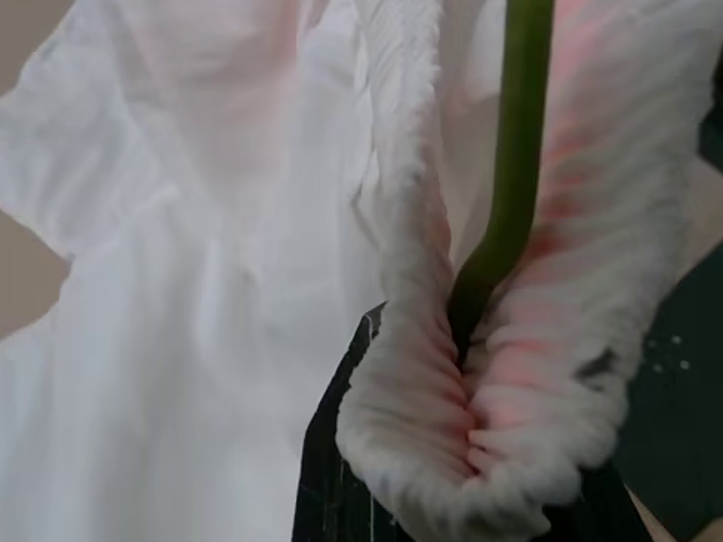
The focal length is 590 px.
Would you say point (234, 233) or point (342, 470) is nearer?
point (342, 470)

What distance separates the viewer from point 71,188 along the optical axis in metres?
0.258

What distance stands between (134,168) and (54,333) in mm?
90

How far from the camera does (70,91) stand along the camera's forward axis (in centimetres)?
28.7

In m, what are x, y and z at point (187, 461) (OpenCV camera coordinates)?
(-0.060, 0.066, 0.200)

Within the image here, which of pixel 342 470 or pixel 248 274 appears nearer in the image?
pixel 342 470

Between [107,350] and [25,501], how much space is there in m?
0.083

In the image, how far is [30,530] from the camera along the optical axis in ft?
0.771

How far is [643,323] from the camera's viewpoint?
0.064 metres

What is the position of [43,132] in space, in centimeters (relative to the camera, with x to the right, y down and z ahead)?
(-14.9, -6.5, 27.8)

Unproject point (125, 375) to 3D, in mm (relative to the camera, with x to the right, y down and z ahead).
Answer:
(-86, 38, 213)

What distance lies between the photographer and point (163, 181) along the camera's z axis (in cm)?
23.7

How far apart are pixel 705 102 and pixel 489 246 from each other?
2.9 centimetres

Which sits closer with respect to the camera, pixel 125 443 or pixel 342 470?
pixel 342 470

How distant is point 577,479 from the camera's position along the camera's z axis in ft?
0.203

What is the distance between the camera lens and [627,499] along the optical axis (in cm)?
6.2

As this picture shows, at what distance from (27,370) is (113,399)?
0.088 m

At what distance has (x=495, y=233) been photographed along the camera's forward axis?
0.066 meters

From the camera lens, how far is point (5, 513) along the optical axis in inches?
9.53

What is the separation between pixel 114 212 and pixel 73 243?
22mm

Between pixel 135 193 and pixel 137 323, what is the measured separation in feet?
0.191
